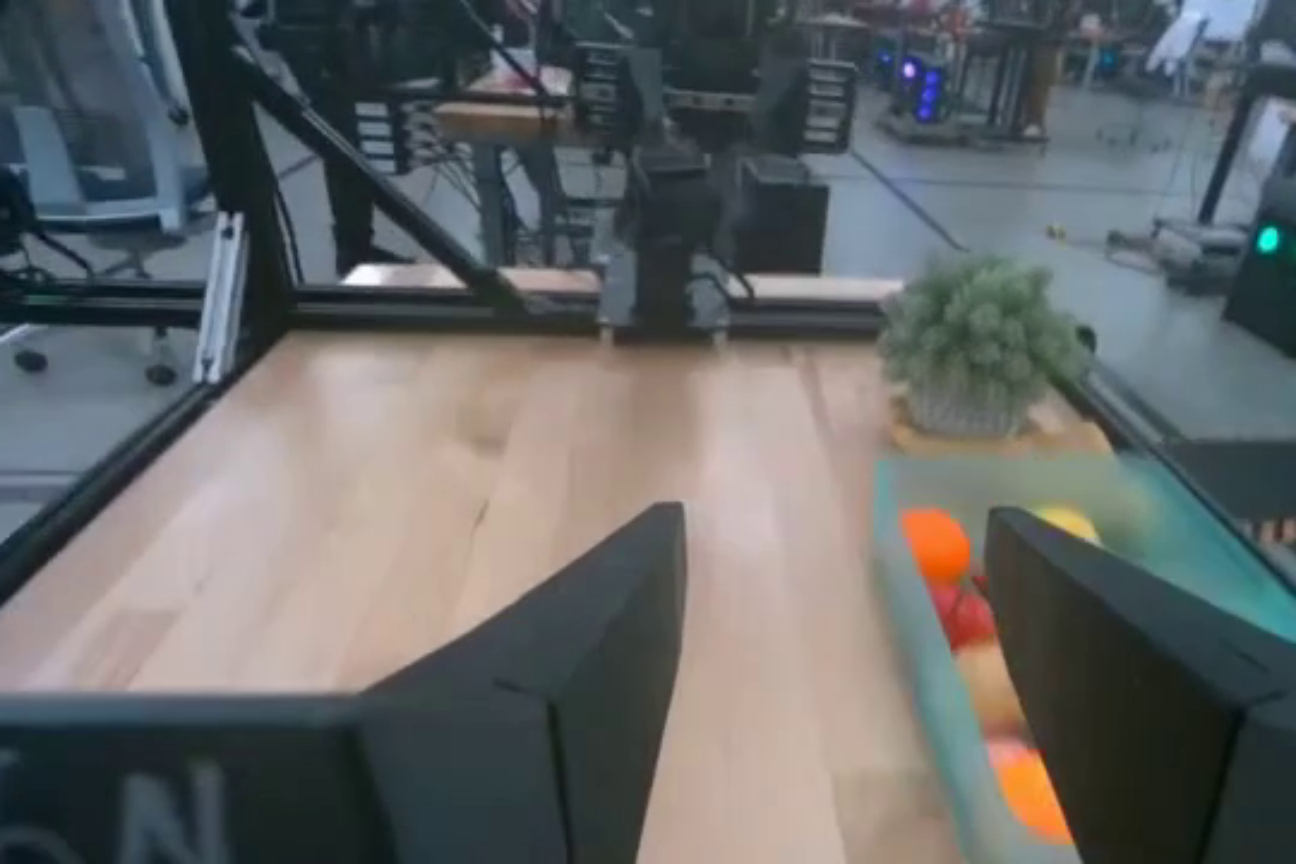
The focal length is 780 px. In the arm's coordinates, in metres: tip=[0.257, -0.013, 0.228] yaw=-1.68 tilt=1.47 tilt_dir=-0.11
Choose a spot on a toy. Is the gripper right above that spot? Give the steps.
Toy: pixel (980, 658)
Going straight down, the gripper lands: below the picture
Gap right in the picture ≈ 0.116 m
Gap up in the picture ≈ 0.207 m
Picture right, in the arm's axes = (cos(yaw), sin(yaw)) = (cos(-1.68), sin(-1.68)) = (-0.109, -0.994)
Picture up, in the arm's axes = (-sin(yaw), cos(yaw)) = (0.994, -0.109)
Move = gap right × picture right + gap up × picture up = 0.116 × (-0.109, -0.994) + 0.207 × (0.994, -0.109) = (0.193, -0.138) m
Goal = tip + move = (0.257, -0.013) + (0.193, -0.138) = (0.450, -0.151) m
Distance to move = √(0.193² + (-0.138)²) = 0.237 m
Lined up (within 0.02 m)? 0.237 ≥ 0.02, so no
